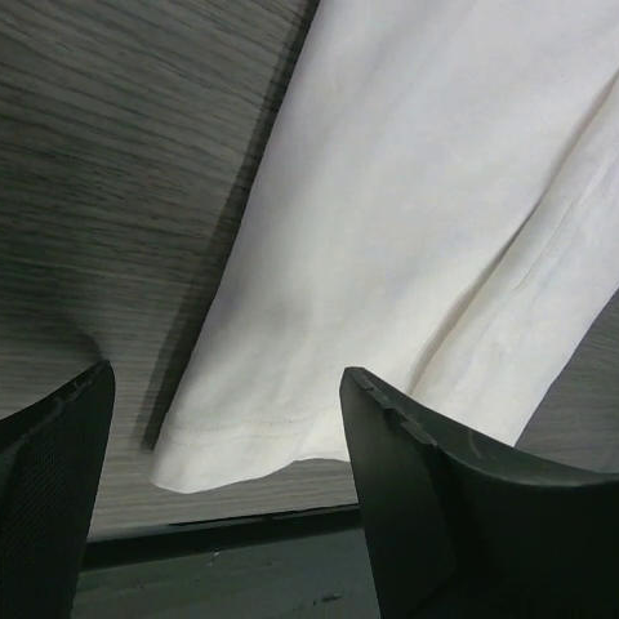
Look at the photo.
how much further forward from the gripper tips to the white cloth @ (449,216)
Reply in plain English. Along the gripper's pointing direction, the white cloth @ (449,216) lies ahead of the fingertips by 6.1 cm.
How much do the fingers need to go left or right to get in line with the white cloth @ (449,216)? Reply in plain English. To line the gripper up with the white cloth @ (449,216), it needs to move 7.9 cm right.
